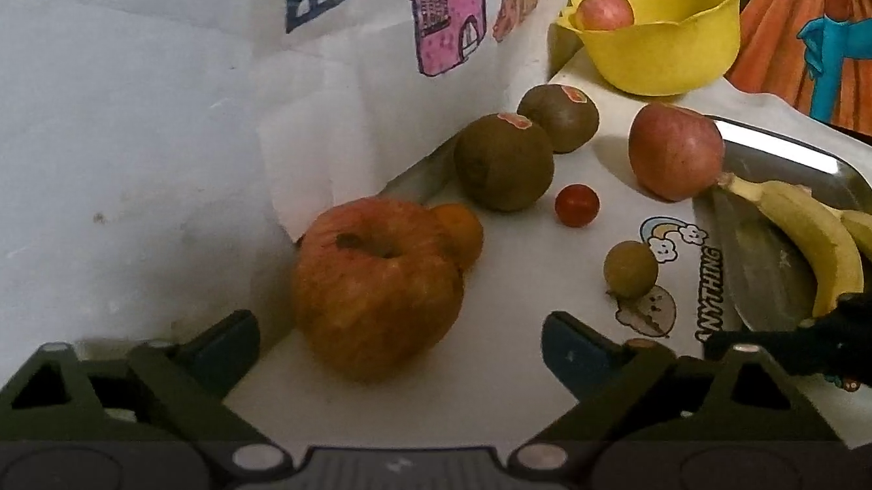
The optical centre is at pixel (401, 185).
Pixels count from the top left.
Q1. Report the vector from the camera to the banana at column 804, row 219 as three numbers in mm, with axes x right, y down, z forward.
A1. (264, 14, 233)

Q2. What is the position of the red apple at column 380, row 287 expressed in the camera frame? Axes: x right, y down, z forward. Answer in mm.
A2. (-6, 27, 148)

